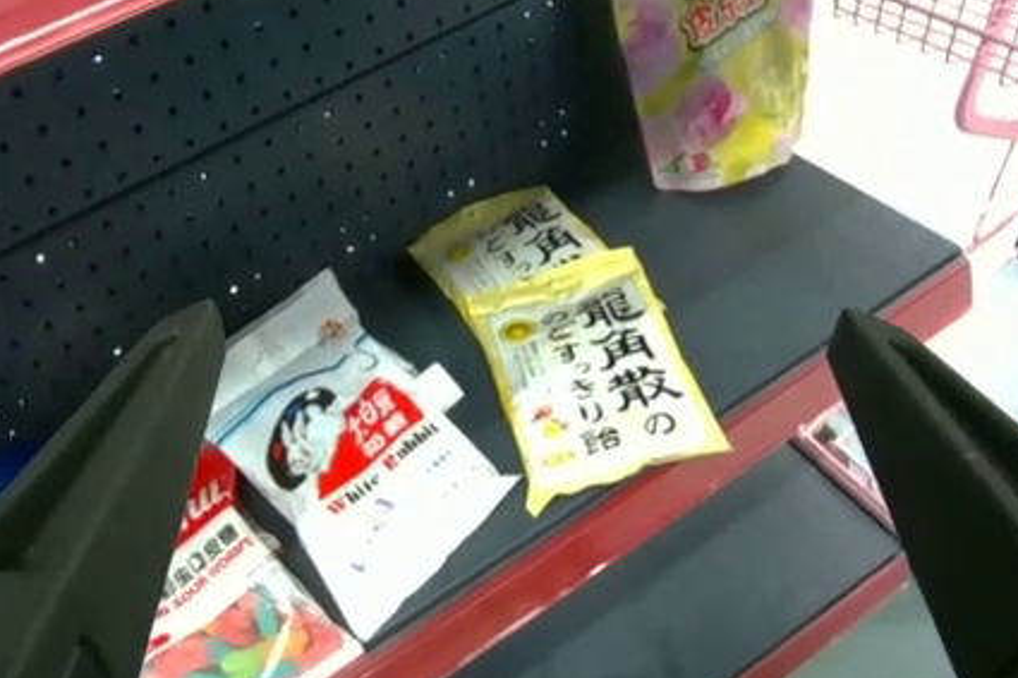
The physical width of the yellow pouch at column 609, row 415 comes out to 4.9 inches.
Measured from the camera, the yellow pouch at column 609, row 415 is 20.2 inches away.
